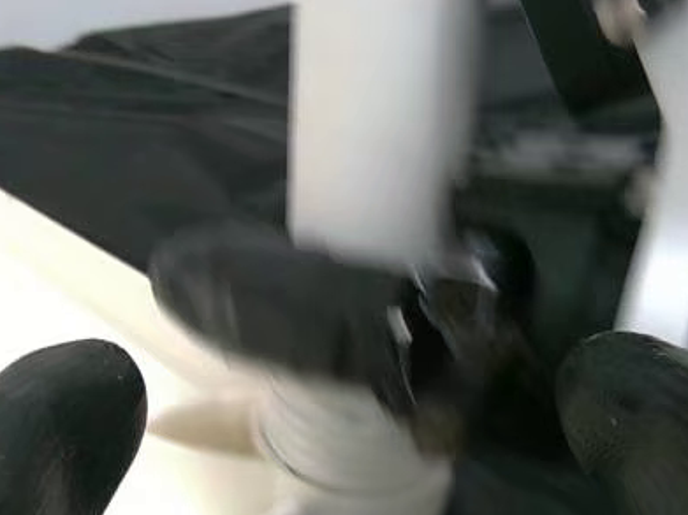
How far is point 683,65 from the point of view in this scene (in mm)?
114

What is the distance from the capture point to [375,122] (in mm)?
147

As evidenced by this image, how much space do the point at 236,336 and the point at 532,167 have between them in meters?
0.064

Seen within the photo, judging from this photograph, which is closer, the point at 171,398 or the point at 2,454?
the point at 2,454

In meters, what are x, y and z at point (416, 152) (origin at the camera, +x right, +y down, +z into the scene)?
(0.014, -0.021, 0.148)

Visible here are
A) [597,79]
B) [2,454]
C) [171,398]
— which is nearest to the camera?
[2,454]

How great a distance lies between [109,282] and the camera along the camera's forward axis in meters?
0.261

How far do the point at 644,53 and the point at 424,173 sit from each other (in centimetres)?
4.7

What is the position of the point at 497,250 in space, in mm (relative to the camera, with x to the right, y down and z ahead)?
(30, -1, 143)

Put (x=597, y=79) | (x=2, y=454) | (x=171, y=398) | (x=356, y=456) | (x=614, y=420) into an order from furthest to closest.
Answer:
(x=171, y=398), (x=356, y=456), (x=597, y=79), (x=614, y=420), (x=2, y=454)

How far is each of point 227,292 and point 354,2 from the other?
6.0 centimetres

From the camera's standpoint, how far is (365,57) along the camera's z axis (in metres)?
0.144

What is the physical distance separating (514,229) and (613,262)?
0.019 m

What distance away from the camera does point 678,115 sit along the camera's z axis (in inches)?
4.56

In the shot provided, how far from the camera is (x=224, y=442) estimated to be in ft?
0.665

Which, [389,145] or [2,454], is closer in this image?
[2,454]

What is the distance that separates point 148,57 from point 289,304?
0.501 metres

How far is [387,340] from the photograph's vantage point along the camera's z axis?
0.412 feet

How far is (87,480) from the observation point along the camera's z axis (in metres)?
0.076

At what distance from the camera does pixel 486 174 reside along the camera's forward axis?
0.147m

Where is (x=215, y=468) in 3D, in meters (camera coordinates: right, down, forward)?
(-0.037, 0.061, 0.203)

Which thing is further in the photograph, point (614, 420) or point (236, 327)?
point (236, 327)

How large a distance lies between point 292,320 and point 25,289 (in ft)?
0.630
